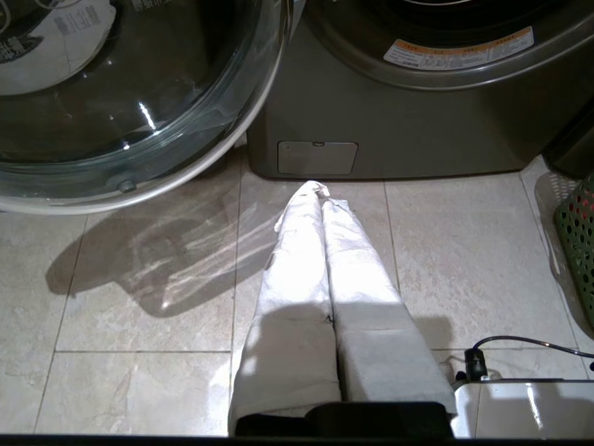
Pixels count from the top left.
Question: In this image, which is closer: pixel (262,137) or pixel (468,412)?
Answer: pixel (468,412)

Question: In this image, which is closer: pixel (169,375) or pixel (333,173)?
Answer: pixel (169,375)

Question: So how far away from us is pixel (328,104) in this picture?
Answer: roughly 72.2 cm

